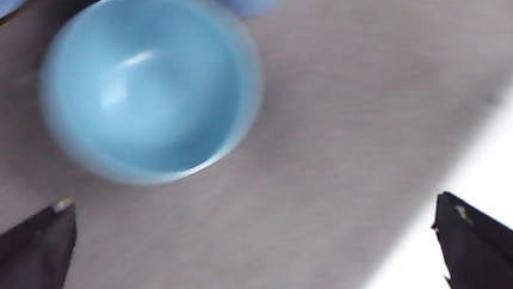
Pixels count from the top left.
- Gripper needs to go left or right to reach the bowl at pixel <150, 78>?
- left
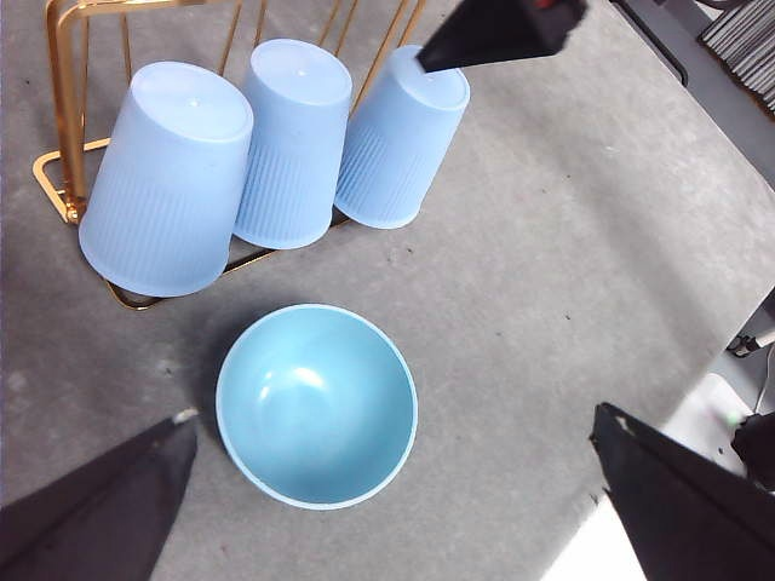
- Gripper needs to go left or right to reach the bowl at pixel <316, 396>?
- left
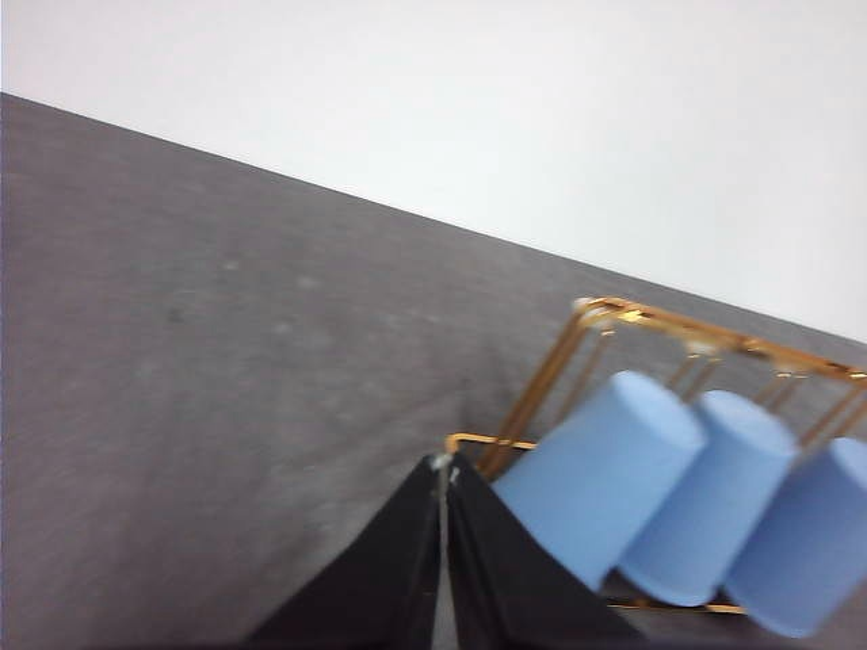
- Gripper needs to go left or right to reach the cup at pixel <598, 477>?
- right
